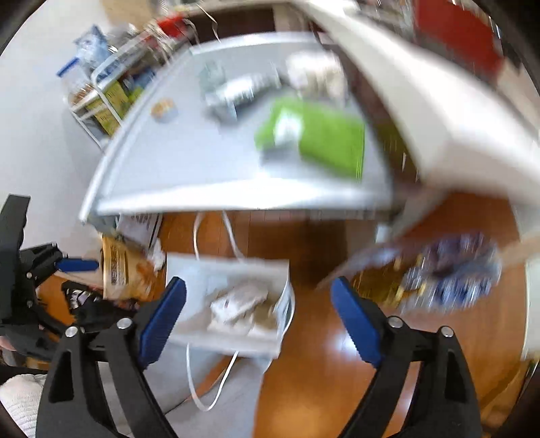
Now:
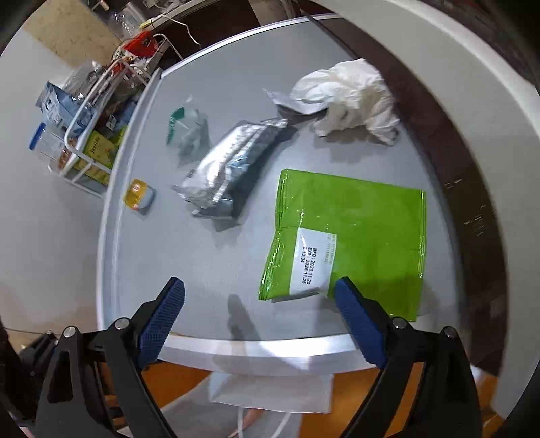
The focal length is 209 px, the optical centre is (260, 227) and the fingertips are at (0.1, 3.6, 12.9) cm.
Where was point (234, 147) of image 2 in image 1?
[245, 83]
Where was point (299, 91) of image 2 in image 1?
[289, 62]
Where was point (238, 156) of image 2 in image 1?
[247, 87]
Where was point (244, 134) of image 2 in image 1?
[252, 78]
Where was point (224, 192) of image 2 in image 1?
[234, 108]
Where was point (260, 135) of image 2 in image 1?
[262, 80]
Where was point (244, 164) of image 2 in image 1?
[249, 93]
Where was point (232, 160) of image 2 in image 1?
[243, 89]
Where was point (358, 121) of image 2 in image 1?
[323, 87]
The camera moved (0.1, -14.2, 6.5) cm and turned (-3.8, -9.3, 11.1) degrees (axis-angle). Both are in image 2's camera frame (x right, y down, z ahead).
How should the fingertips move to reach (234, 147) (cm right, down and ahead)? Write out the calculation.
Match in image 1: (245, 83)
Lens distortion: too large to triangulate
Estimated depth ≈ 16.5 cm
Right of the camera ≈ -2.1 cm
Down from the camera ≈ -6.7 cm
From the fingertips = (right, down, depth) − fingertips = (-2.1, -6.7, 16.5) − (0.1, 3.6, 12.9) = (-2.2, -10.3, 3.6) cm
Between the fingers? no
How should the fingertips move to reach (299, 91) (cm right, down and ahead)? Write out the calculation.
Match in image 1: (289, 62)
Lens distortion: too large to triangulate
Estimated depth ≈ 13.5 cm
Right of the camera ≈ 3.0 cm
Down from the camera ≈ -10.5 cm
From the fingertips = (right, down, depth) − fingertips = (3.0, -10.5, 13.5) − (0.1, 3.6, 12.9) = (2.9, -14.1, 0.6) cm
Between the fingers? no
